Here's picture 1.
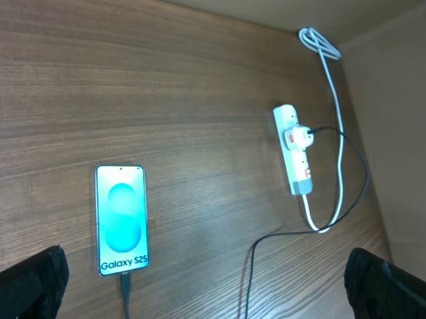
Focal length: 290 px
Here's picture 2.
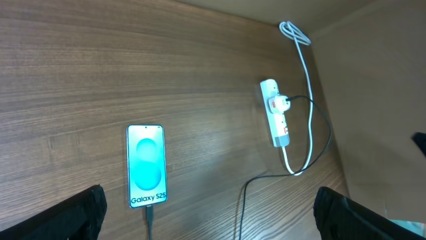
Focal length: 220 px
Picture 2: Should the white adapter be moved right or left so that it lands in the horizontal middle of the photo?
left
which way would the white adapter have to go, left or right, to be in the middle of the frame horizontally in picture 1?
left
